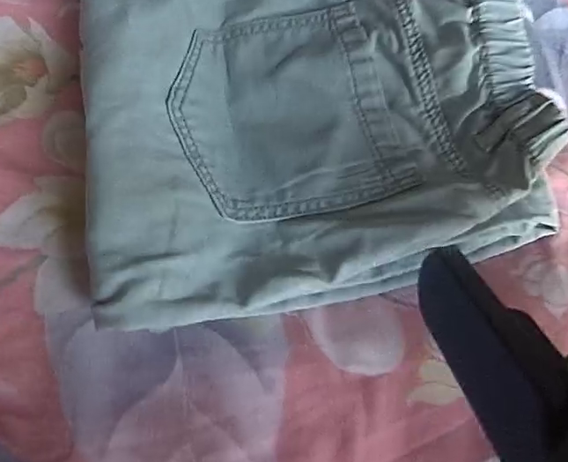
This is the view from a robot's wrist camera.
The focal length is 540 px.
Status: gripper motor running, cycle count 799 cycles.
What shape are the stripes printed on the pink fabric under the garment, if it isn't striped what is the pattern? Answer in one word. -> Floral
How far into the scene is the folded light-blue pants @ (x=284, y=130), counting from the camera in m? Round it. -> roughly 0.26 m
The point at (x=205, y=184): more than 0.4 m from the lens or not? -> no
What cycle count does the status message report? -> The status message reports a cycle count of 799 cycles.
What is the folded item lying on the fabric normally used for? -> It is normally worn as clothing on the lower body.
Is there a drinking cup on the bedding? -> No, there isn't one.
